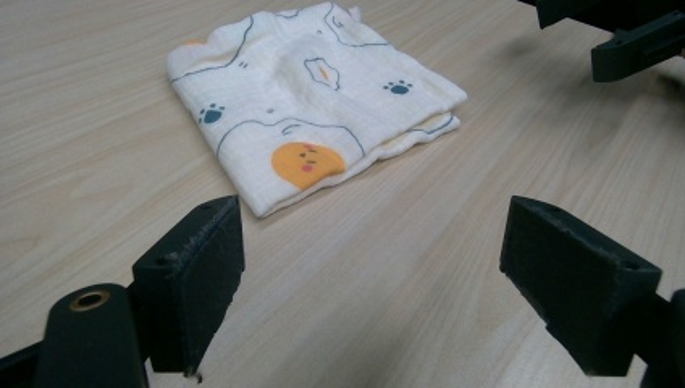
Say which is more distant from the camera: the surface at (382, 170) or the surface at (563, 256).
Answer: surface at (382, 170)
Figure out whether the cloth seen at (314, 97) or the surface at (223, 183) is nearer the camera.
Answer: surface at (223, 183)
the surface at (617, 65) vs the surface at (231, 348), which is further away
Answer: surface at (617, 65)
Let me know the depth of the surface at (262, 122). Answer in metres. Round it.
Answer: 0.19
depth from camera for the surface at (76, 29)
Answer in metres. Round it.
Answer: 0.27
